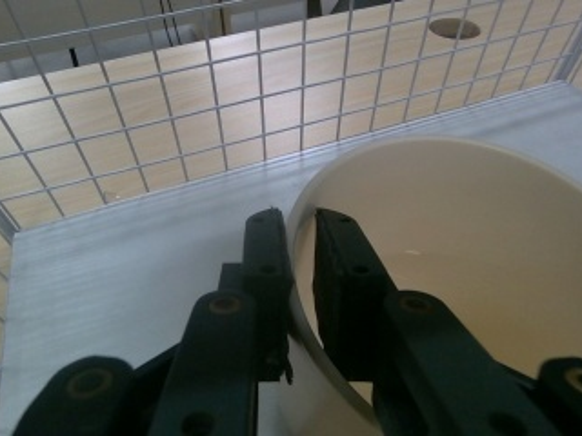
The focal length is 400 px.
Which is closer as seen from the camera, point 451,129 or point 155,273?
point 155,273

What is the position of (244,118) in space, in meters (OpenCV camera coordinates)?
(-0.036, -0.077, 0.302)

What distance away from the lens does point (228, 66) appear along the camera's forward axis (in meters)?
0.361

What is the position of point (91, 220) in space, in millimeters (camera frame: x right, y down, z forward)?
(-114, 2, 217)

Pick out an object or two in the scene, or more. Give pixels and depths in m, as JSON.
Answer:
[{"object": "mug", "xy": [493, 246], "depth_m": 0.172}]

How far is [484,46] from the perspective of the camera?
0.268 metres

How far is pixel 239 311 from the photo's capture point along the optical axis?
69mm

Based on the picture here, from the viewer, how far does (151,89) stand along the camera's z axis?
33.6 centimetres

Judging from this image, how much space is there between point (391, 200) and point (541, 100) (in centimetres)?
20.5

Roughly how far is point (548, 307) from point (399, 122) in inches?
7.10

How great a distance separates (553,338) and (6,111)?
1.288ft

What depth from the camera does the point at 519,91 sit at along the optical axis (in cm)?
31.2

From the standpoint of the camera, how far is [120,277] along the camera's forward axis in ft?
0.631

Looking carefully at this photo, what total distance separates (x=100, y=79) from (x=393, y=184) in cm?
30.5

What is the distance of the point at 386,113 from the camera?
0.303 m

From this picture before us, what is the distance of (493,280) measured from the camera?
6.78 inches

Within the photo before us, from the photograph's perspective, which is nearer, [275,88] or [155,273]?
[155,273]

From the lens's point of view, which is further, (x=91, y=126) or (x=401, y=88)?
(x=401, y=88)
